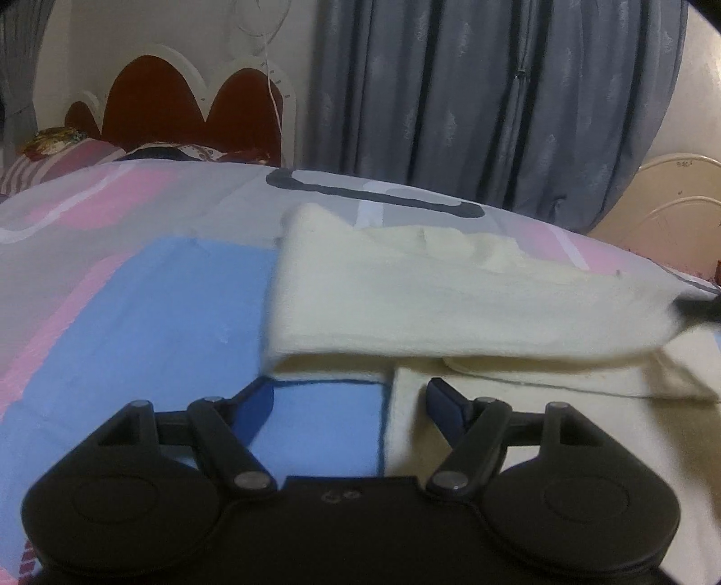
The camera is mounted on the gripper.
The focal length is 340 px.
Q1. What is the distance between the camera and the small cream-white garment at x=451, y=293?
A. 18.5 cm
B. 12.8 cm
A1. A

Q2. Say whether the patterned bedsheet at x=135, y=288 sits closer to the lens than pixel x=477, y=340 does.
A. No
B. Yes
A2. A

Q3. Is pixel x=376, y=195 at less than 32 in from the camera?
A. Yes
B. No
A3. A

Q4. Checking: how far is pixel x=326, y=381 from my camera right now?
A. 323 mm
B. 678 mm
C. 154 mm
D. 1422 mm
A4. C

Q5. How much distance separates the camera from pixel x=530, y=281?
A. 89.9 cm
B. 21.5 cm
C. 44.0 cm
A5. B

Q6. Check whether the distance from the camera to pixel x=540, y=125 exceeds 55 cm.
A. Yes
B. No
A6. A

